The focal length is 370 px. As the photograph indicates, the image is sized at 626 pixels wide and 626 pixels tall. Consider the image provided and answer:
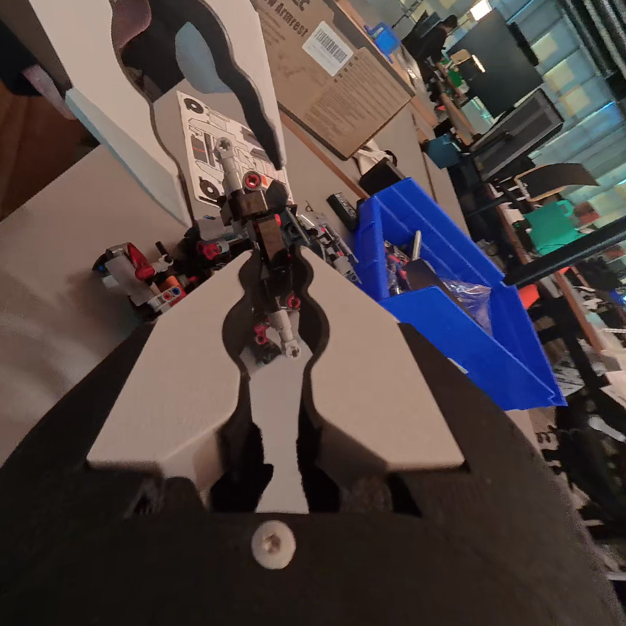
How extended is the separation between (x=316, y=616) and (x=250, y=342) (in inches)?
10.02

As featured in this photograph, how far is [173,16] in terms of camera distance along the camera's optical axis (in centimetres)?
14.9

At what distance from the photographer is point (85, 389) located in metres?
0.073

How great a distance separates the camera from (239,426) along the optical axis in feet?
0.236

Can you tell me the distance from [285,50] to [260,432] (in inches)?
19.00

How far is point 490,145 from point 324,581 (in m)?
1.784

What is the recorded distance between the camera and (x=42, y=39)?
0.106 meters

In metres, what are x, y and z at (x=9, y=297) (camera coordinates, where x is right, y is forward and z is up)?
(-0.165, 0.186, 0.009)

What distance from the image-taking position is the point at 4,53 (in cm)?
11.9

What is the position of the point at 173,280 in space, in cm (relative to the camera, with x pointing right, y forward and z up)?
(-9.4, 24.0, 2.3)

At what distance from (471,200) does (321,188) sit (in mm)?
2354

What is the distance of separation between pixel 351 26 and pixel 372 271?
1.068 ft

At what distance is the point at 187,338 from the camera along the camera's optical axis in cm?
8.7

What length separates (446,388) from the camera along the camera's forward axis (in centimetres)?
8.1

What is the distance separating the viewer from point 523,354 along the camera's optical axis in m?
0.566

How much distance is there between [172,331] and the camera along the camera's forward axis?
0.088 m

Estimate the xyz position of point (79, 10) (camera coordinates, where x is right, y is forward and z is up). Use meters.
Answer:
(-0.078, 0.110, 0.101)
